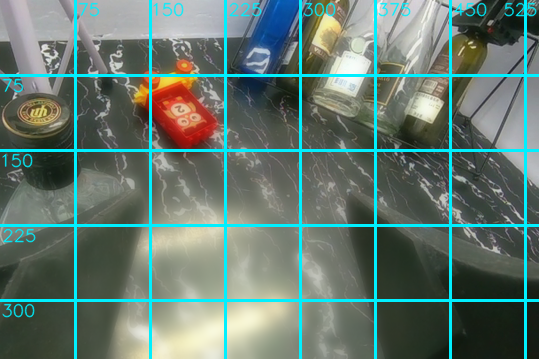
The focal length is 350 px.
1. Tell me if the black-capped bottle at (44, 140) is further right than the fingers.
Nope.
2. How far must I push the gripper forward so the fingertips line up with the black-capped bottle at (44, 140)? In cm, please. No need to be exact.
Approx. 3 centimeters.
